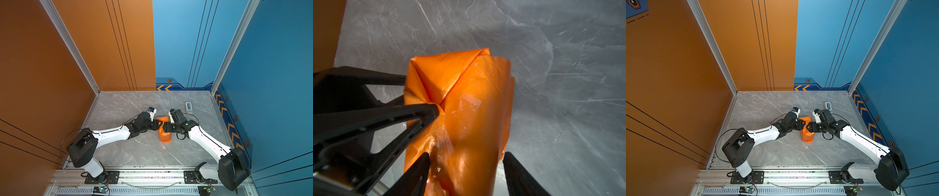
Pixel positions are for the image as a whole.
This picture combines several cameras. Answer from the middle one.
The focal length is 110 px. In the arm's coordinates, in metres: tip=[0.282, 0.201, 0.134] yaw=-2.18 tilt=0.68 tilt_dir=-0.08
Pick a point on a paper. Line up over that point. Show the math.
Paper: pixel (474, 101)
Where the gripper would land: (464, 157)
Error right in the picture ≈ 0.012 m
Error up in the picture ≈ 0.044 m
Picture right, in the arm's axes = (cos(yaw), sin(yaw)) = (cos(-2.18), sin(-2.18)) = (-0.572, -0.820)
Picture up, in the arm's axes = (-sin(yaw), cos(yaw)) = (0.820, -0.572)
Move = error right · picture right + error up · picture up = 0.012 · (-0.572, -0.820) + 0.044 · (0.820, -0.572) = (0.029, -0.035) m
New position = tip + move = (0.282, 0.201) + (0.029, -0.035) = (0.311, 0.166) m
Distance to move = √(0.029² + (-0.035)²) = 0.045 m
Lined up before moving (within 0.02 m)? 0.045 ≥ 0.02, so no
